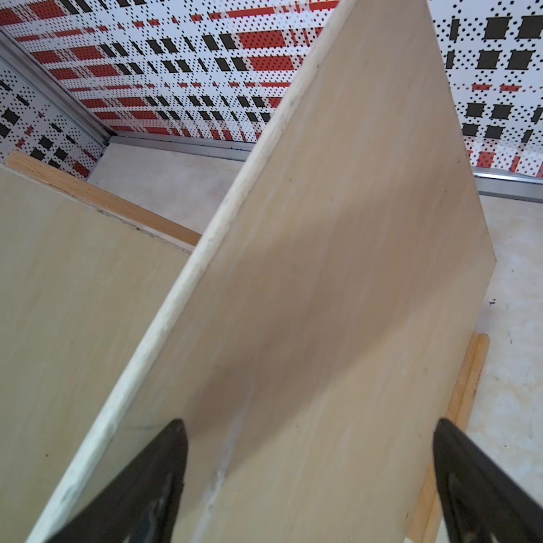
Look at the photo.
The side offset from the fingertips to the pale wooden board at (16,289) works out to 20.1 centimetres left.
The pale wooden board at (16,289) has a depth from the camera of 21.0 centimetres.
